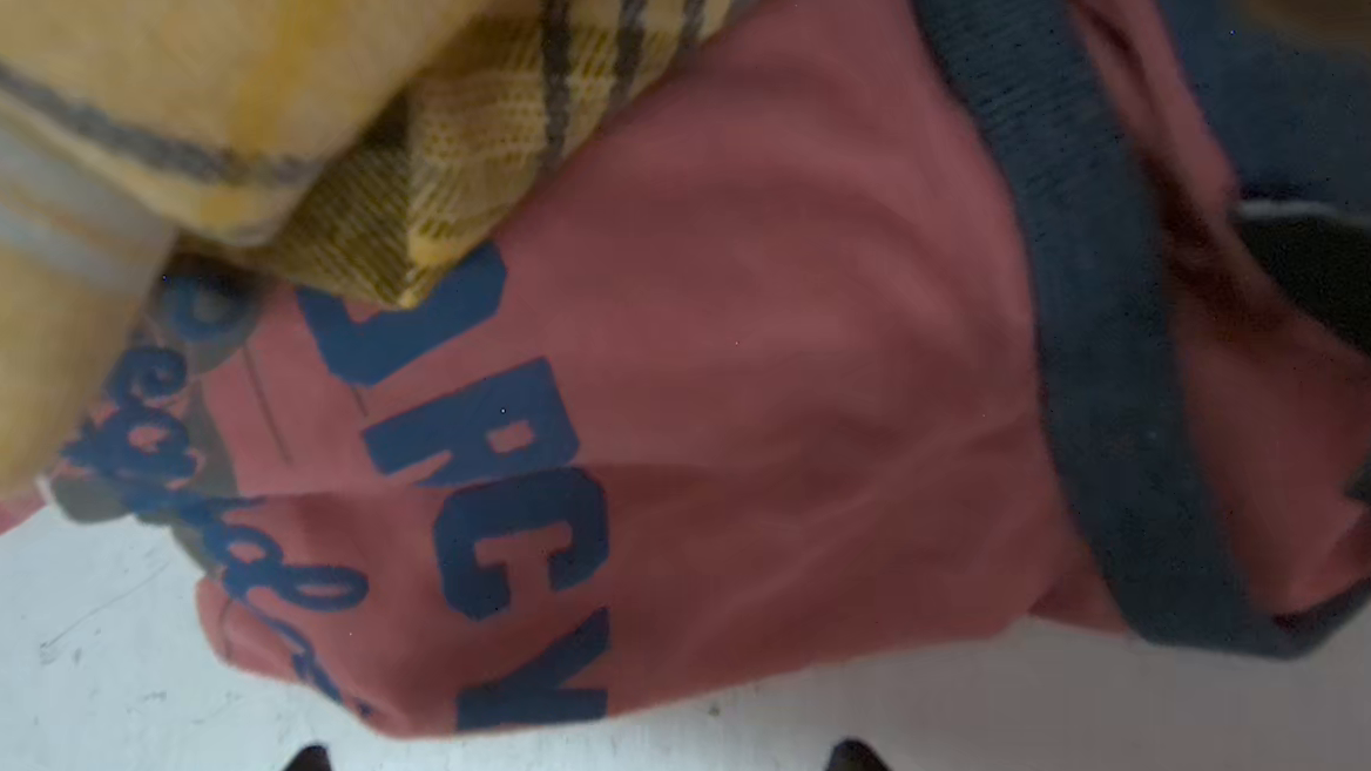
Is the breadth of the blue lettering at (514, 401) smaller than 3 centimetres? True or false?
=> True.
Please, the length of the blue lettering at (514, 401)? No need to be exact.
=> Roughly 3 centimetres at its longest.
